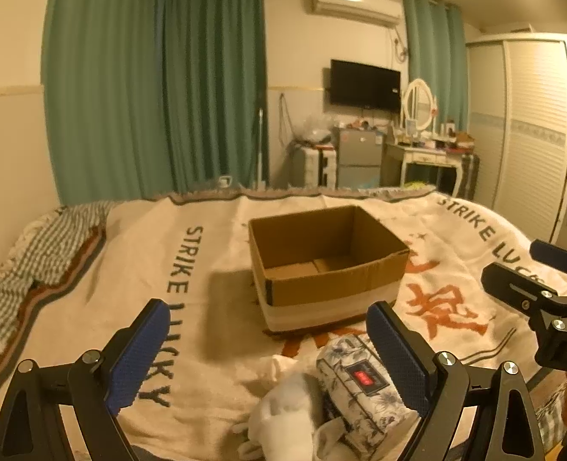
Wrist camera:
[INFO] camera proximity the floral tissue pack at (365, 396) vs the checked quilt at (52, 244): floral tissue pack
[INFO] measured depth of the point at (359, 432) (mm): 156
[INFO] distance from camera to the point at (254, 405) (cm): 26.1
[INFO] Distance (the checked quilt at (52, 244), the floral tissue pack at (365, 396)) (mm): 766
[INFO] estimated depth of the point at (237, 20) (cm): 177.3
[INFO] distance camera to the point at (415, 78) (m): 2.046
